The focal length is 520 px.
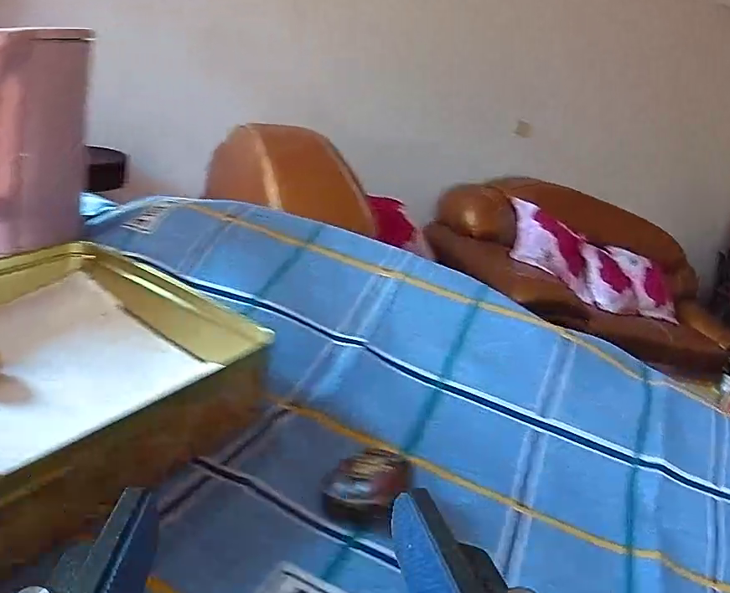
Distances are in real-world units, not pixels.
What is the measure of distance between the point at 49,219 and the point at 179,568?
374mm

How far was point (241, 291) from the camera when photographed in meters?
0.400

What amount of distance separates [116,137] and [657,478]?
2.517 meters

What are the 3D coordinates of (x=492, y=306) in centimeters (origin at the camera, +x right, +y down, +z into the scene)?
(10.0, 0.6, 39.7)

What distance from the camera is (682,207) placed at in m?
3.283

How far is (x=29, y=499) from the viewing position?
0.478ft

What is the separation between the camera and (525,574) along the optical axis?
225 millimetres

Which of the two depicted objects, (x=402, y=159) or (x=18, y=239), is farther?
(x=402, y=159)

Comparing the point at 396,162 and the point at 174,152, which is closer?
the point at 174,152

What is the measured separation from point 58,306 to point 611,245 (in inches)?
118.54

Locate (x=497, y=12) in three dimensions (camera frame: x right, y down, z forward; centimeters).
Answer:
(78.1, -155.9, 246.4)

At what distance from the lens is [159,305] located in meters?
0.329

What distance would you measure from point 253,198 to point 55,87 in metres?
1.043

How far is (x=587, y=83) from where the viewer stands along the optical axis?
9.043 feet

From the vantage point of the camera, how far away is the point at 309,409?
31.1cm

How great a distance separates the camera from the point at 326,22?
7.468ft

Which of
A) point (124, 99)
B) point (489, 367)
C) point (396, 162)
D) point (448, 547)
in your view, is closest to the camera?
point (448, 547)

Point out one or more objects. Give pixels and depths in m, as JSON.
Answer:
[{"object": "tray", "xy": [175, 401], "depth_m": 0.211}, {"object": "dark fruit", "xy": [365, 474], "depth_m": 0.235}, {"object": "table", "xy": [561, 426], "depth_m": 0.333}]
